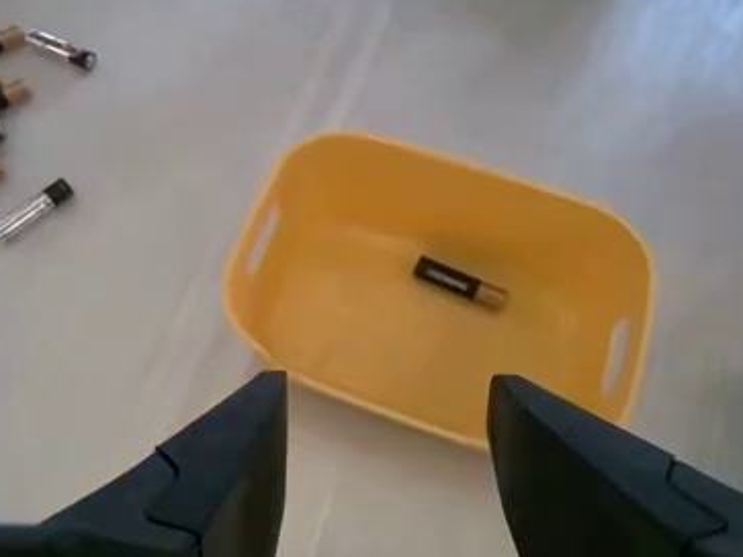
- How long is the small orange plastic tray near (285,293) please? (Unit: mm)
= 157
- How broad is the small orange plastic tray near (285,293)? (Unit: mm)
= 112
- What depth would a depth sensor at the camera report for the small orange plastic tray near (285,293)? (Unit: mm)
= 308
